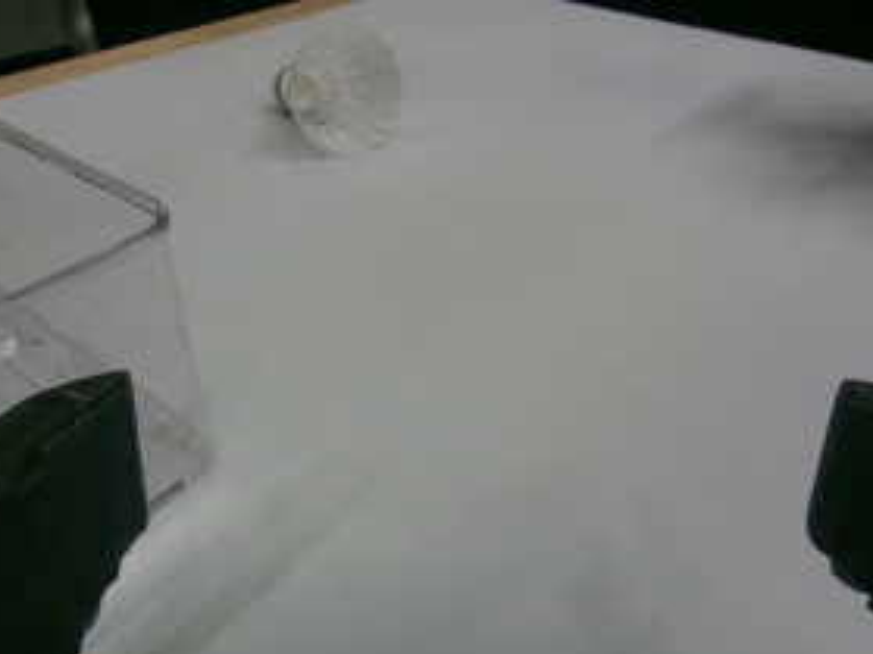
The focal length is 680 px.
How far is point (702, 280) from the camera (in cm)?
27.8
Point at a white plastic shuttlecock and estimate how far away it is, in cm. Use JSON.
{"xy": [336, 89], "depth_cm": 36.7}
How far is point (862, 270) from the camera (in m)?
0.287
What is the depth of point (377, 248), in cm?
28.5
